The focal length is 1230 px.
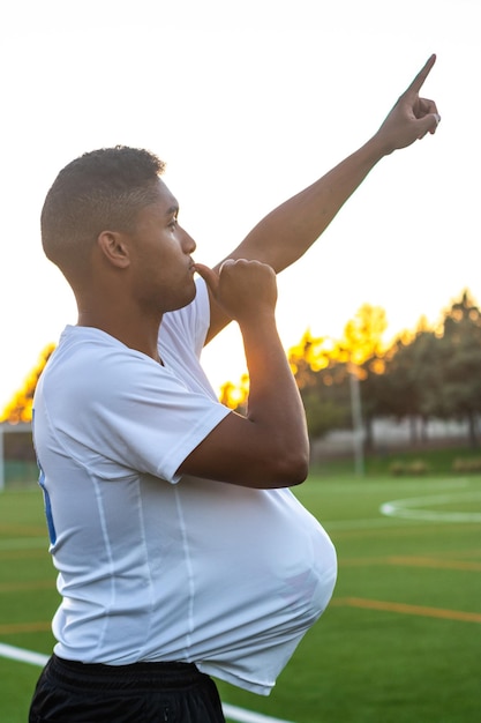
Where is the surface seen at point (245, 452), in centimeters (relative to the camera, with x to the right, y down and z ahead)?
(1, 18, 238)

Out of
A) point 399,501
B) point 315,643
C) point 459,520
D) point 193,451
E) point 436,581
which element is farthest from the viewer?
point 399,501

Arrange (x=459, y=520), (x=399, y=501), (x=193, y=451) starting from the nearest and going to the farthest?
(x=193, y=451) → (x=459, y=520) → (x=399, y=501)

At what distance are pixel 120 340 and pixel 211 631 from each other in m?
0.63

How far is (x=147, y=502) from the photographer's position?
2502 mm

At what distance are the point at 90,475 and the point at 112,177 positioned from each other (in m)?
0.61

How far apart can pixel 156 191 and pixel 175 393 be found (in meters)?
0.45

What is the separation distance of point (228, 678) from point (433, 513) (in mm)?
22818

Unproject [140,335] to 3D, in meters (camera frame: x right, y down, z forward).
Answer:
(-0.21, -0.06, 2.61)

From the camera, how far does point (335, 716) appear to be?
703 centimetres

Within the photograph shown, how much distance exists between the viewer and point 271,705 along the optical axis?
7387 millimetres

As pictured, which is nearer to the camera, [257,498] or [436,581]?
[257,498]

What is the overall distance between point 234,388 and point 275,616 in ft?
4.19

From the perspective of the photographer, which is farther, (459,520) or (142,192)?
(459,520)

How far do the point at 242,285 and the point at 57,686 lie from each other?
94cm

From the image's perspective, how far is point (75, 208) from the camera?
2.54 metres

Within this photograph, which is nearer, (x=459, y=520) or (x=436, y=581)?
(x=436, y=581)

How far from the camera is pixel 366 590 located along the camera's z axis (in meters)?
12.5

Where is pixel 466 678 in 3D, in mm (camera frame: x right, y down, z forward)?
(1449, 2029, 7855)

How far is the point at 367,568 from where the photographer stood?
1455cm

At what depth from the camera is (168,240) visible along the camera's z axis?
2564mm

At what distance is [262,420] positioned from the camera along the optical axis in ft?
7.85

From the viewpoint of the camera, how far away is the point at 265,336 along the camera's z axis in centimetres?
251
